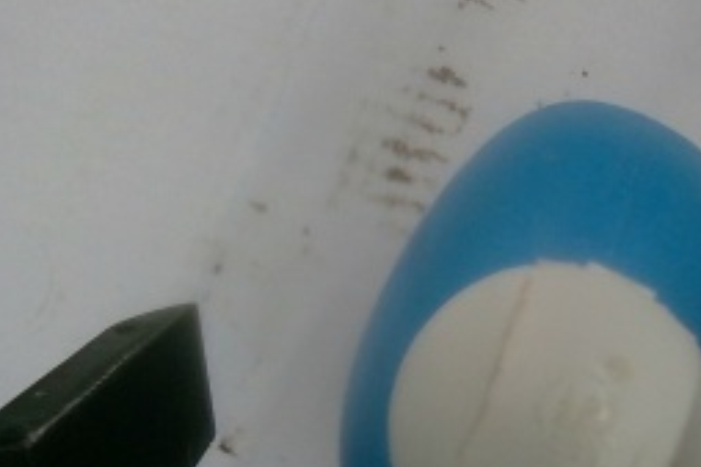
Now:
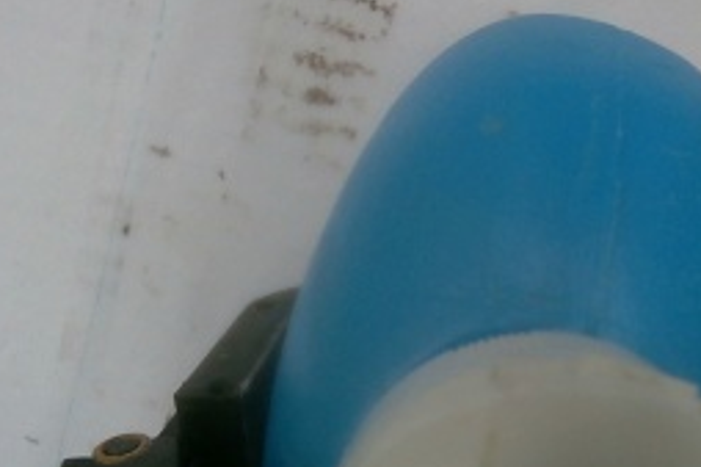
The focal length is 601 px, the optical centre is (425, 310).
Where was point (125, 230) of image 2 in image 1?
[217, 269]
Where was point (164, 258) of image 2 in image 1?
[245, 296]
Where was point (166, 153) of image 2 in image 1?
[263, 209]
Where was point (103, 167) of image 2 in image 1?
[209, 214]
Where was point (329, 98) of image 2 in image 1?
[406, 176]
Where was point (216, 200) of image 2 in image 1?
[298, 251]
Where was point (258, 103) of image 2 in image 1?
[345, 175]
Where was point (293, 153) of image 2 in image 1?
[370, 219]
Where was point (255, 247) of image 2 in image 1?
[325, 295]
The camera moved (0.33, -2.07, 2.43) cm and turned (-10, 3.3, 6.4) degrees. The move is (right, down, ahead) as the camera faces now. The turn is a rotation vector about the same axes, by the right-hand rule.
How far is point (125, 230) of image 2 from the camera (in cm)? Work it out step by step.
Same point in image 1: (217, 269)
Lens distortion: small
Corrected for the turn = (217, 269) rotated by (10, -3.3, -6.4) degrees = (162, 186)
Disparity in y = 186 - 230 = -44 px
Pixels from centre = 186 - 310 = -124 px
Depth = (focal length × move down - pixels from centre × move ahead) / disparity = (601 × (-2.07) - (-124) × 2.43) / (-44) = (-1244.07 - (-301.32)) / (-44) = -942.75 / (-44) = 21.4 cm
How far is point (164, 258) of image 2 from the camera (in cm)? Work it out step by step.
Same point in image 1: (245, 296)
Lens distortion: small
Corrected for the turn = (245, 296) rotated by (10, -3.3, -6.4) degrees = (197, 212)
Disparity in y = 212 - 258 = -46 px
Pixels from centre = 212 - 310 = -98 px
Depth = (focal length × move down - pixels from centre × move ahead) / disparity = (601 × (-2.07) - (-98) × 2.43) / (-46) = (-1244.07 - (-238.14)) / (-46) = -1005.93 / (-46) = 21.9 cm
